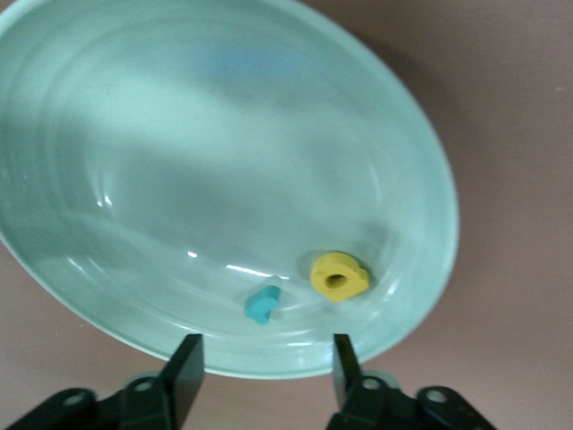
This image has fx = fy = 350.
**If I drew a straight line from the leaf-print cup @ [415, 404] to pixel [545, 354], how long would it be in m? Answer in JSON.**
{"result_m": null}

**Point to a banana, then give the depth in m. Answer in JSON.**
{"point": null, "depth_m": null}

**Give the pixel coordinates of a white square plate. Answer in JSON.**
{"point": null}

**pixel [497, 410] further than 0.5 meters from cam
Answer in JSON.**
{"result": false}

**how far between pixel [444, 380] and pixel [289, 245]
[m] Answer in JSON.**
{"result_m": 0.148}

